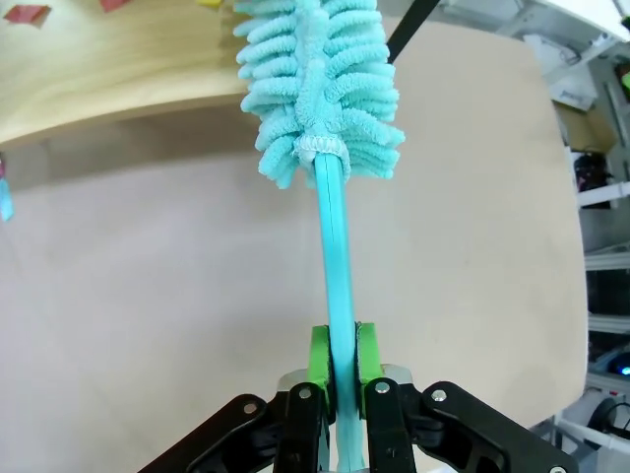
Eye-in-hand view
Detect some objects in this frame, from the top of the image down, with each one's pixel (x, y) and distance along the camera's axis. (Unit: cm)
wooden board: [85, 65]; 17.9 cm
cardboard box: [577, 90]; 161.7 cm
cardboard box: [590, 130]; 162.2 cm
white metal shelf: [621, 260]; 118.7 cm
wooden board: [152, 278]; 33.4 cm
white metal shelf: [617, 324]; 119.6 cm
white metal shelf: [605, 381]; 124.0 cm

